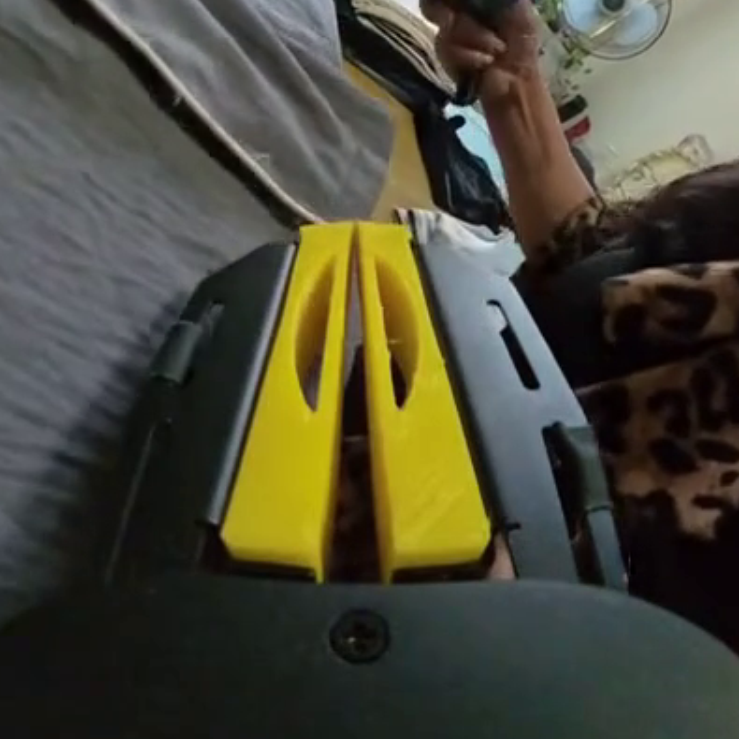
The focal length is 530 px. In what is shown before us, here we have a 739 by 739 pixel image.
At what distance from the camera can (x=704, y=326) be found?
0.751ft

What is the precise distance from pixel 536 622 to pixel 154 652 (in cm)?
4.1

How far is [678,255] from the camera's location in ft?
0.876

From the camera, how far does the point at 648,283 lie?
0.783 ft

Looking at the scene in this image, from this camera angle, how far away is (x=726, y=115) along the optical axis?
6.304ft

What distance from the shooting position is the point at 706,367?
22.9 centimetres

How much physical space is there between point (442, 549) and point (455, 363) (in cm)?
3.2

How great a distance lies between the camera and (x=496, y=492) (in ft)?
0.240

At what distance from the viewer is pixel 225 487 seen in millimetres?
73

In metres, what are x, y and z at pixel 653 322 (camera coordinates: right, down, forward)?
(0.138, -0.017, 0.238)

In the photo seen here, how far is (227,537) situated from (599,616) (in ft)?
0.153

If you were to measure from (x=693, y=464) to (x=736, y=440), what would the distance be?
23 millimetres

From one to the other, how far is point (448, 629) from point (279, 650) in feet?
0.058

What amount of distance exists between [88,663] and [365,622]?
3.1 cm

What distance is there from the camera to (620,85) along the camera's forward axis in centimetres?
227.9

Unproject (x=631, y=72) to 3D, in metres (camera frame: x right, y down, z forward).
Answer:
(1.395, -1.444, 2.228)

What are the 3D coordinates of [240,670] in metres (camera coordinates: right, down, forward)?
(-0.013, 0.033, 0.052)

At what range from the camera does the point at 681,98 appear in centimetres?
206.2
